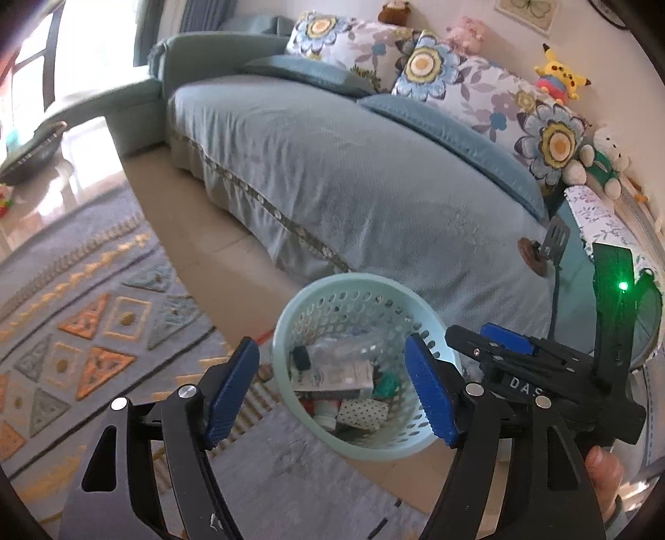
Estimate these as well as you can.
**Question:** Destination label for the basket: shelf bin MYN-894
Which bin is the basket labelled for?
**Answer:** Shelf bin MYN-894

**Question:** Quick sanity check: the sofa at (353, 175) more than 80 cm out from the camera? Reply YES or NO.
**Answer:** NO

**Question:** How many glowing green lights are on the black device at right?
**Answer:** There is one glowing green light.

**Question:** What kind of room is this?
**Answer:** A living room

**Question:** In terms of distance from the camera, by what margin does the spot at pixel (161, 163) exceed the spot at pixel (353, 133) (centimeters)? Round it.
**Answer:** The spot at pixel (161, 163) is farther from the camera than the spot at pixel (353, 133) by 43 cm.

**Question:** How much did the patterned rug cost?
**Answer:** I can't tell the rug's price from the photo.

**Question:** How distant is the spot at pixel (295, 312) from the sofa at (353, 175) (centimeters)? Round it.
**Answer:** The distance from the sofa at (353, 175) to the spot at pixel (295, 312) is 28 cm.

